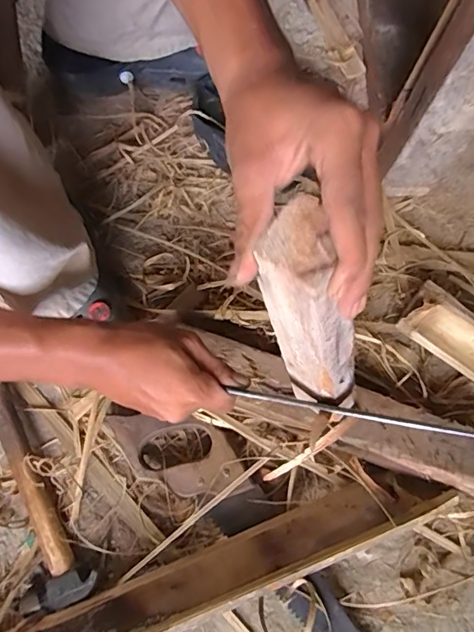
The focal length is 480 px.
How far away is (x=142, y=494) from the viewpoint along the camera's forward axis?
489 mm

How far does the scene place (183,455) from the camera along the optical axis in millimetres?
505

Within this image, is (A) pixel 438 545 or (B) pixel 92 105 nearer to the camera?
(A) pixel 438 545

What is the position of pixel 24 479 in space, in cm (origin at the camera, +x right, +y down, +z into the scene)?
(-21.0, 16.3, 47.4)

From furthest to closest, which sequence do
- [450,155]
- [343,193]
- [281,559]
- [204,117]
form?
1. [204,117]
2. [450,155]
3. [281,559]
4. [343,193]

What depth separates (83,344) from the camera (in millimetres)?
351

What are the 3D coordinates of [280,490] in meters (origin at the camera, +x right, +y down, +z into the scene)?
(0.044, 0.178, 0.483)

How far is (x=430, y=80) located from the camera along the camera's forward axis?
0.41m

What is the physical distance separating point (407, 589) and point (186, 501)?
0.737ft

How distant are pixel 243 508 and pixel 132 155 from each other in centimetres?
41.1

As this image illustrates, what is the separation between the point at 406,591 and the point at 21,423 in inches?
16.22

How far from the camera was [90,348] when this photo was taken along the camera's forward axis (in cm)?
35.3

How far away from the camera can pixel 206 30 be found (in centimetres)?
27.2

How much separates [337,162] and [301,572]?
0.34m

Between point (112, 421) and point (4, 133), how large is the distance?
29.2 cm

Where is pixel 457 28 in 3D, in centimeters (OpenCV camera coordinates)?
(16.7, -21.8, 36.8)

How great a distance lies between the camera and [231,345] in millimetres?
485

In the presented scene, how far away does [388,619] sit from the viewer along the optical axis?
44.1cm

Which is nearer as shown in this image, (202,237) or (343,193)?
(343,193)

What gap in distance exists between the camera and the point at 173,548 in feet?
1.55

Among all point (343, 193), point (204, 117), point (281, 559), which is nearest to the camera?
point (343, 193)

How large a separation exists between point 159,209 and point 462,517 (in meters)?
0.45
